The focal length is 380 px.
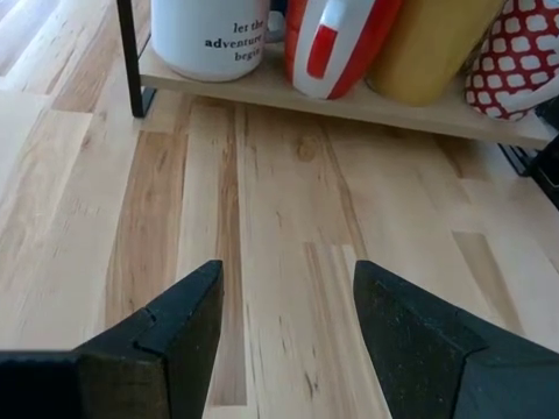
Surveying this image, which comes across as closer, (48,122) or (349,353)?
(349,353)

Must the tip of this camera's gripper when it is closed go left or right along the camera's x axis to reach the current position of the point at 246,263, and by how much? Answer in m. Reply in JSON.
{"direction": "left", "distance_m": 0.028}

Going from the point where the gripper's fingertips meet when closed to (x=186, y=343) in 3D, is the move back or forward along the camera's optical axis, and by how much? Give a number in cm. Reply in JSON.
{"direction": "back", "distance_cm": 4.3}

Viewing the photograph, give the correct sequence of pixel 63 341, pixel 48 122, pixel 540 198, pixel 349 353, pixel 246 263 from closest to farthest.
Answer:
pixel 63 341
pixel 349 353
pixel 246 263
pixel 48 122
pixel 540 198

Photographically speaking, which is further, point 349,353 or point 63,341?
point 349,353

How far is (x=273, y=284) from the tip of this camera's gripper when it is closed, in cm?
15.3

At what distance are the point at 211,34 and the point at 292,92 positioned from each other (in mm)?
87

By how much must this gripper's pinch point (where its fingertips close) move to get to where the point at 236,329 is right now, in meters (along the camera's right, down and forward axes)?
(-0.031, 0.055, 0.123)

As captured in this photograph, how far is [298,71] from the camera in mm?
322

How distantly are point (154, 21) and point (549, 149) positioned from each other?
1.306 ft

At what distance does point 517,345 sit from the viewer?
0.063 m

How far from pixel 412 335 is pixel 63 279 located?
0.224 m

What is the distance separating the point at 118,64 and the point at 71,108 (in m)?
0.092

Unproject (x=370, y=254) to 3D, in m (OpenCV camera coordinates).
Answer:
(0.070, 0.035, 0.296)

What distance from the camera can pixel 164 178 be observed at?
303 millimetres

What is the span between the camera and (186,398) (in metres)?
0.067

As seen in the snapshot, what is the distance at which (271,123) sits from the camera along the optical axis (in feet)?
1.255

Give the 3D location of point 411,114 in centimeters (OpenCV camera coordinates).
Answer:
(12.4, -8.9, 36.2)

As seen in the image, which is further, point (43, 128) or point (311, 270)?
point (43, 128)

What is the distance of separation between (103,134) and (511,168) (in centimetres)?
41.5

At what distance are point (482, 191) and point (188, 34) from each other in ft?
1.013

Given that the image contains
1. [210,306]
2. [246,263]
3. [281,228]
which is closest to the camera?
[210,306]

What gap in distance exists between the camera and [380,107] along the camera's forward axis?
14.11 inches

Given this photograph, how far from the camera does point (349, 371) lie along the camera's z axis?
23.0cm

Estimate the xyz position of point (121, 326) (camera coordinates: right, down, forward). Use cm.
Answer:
(-2.8, 2.1, 6.5)

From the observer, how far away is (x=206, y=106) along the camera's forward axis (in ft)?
1.247

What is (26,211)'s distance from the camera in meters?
0.255
